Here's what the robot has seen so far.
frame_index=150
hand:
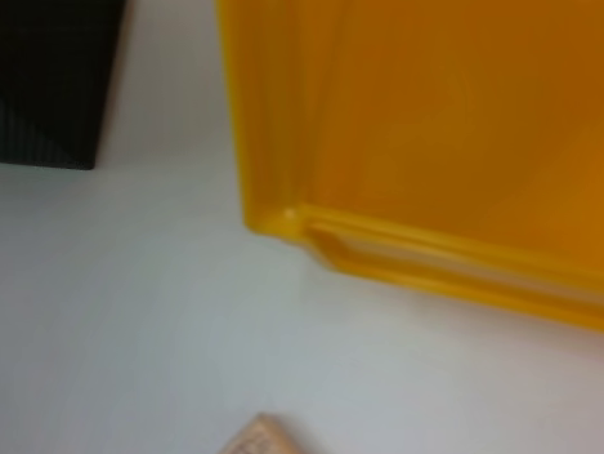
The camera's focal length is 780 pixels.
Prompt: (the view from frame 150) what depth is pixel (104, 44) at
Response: Roughly 26.6cm.

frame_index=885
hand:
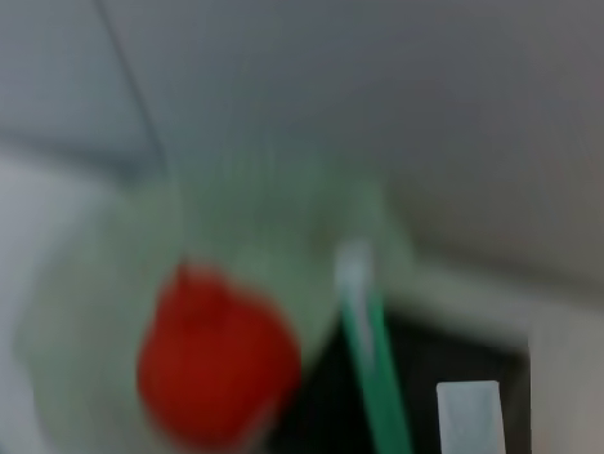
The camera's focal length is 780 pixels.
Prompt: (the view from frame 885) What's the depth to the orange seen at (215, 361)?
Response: About 37.0cm from the camera.

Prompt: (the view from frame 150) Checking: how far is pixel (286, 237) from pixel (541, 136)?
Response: About 9.9cm.

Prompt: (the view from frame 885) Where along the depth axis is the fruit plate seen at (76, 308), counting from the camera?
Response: Somewhere near 44.0cm.

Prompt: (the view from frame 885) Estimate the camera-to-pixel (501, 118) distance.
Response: 40.2cm.

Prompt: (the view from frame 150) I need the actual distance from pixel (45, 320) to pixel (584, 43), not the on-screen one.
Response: Close to 19.2cm.

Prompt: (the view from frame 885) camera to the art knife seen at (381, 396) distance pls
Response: It's about 29.9cm away.

